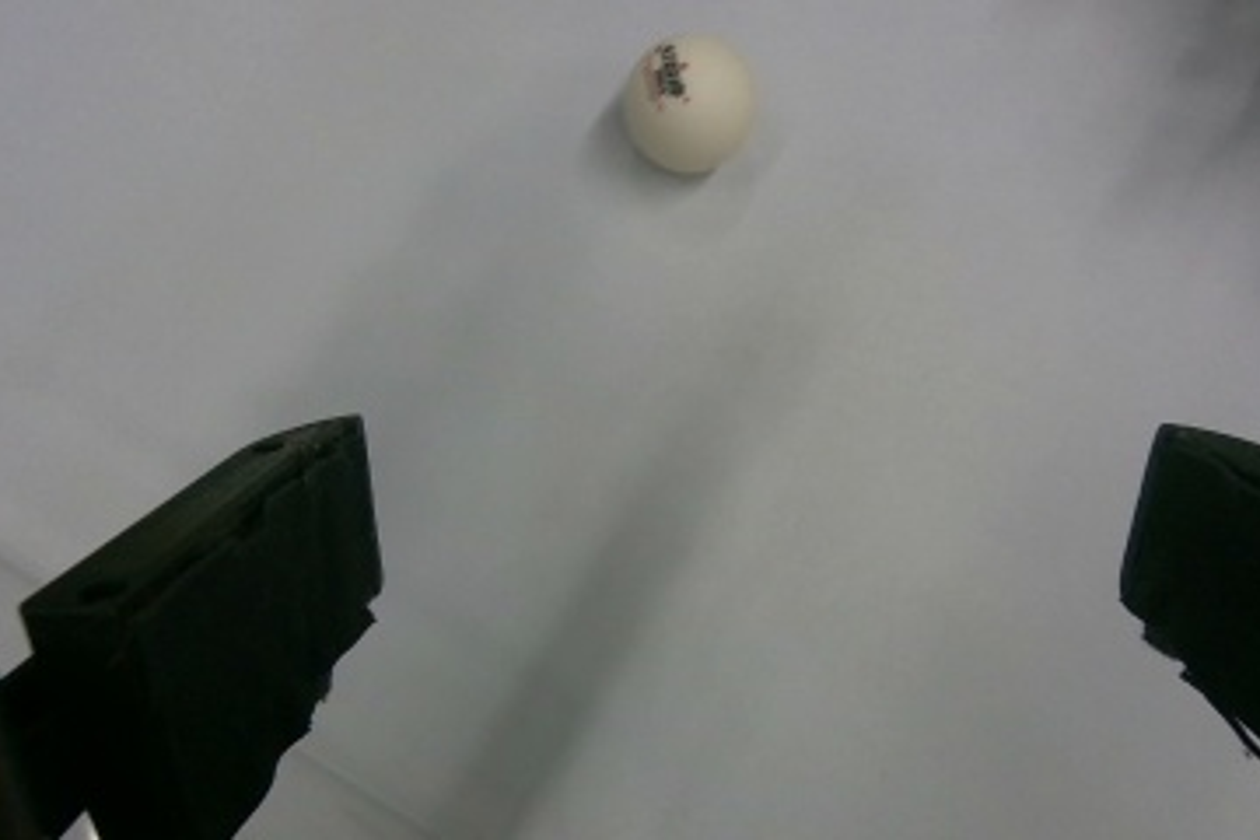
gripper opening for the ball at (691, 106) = 3.9 centimetres
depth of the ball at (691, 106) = 21.7 centimetres
